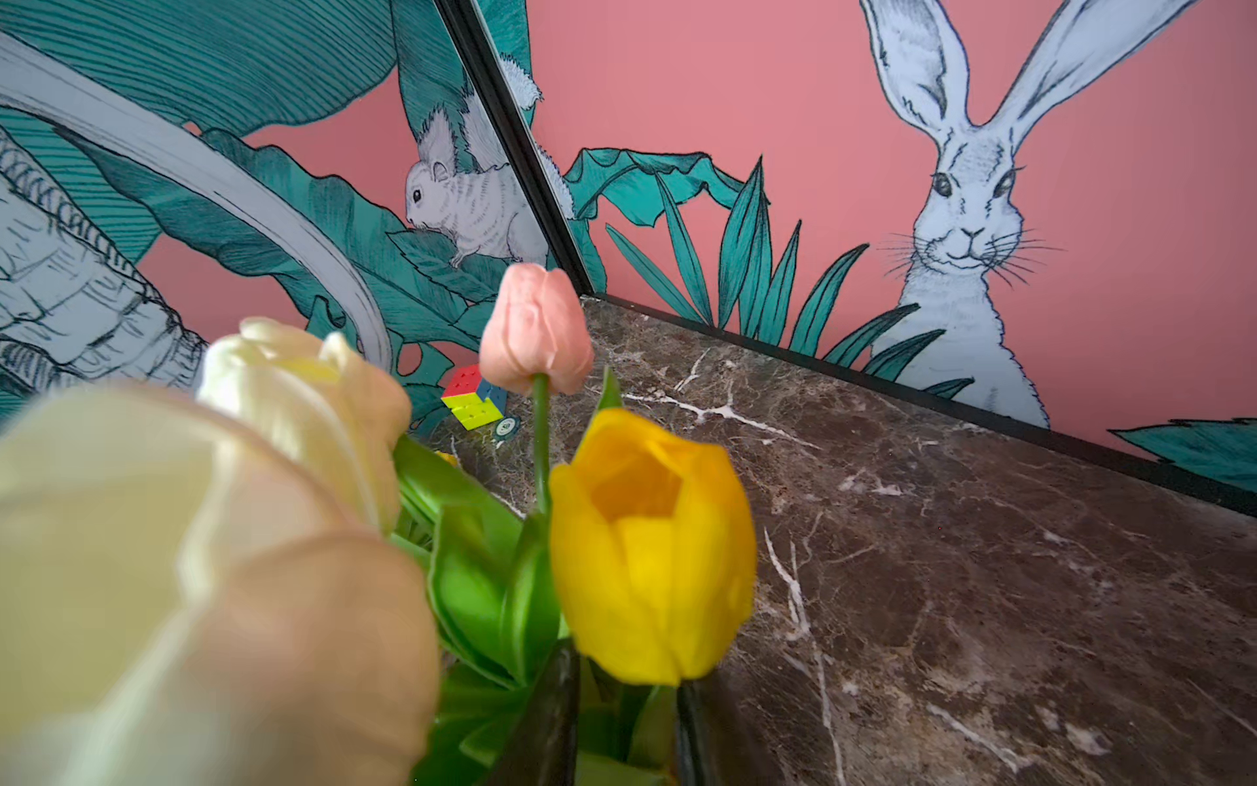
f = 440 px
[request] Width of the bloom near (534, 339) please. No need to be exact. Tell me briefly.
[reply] About 3 cm, judging by the image.
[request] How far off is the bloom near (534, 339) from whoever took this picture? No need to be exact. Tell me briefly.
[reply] The bloom near (534, 339) sits about 13 cm away.
